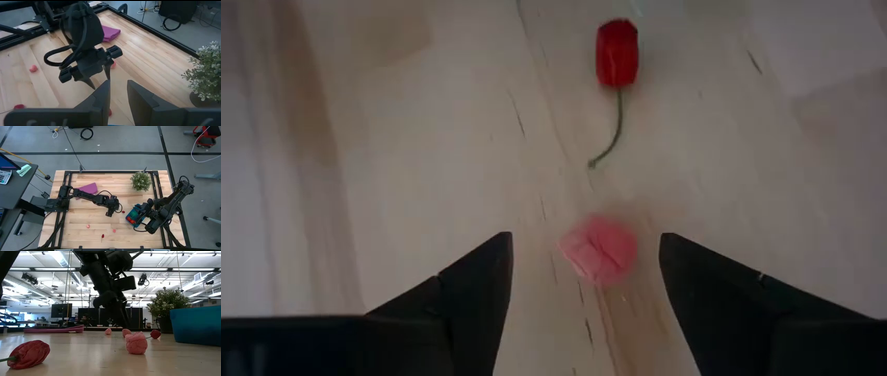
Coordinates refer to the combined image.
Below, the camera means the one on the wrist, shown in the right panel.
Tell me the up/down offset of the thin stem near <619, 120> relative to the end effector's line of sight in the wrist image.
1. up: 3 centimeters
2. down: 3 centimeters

1

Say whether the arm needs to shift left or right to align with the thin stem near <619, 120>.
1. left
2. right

2

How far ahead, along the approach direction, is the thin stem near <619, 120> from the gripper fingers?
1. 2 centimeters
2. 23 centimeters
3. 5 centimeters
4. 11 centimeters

3

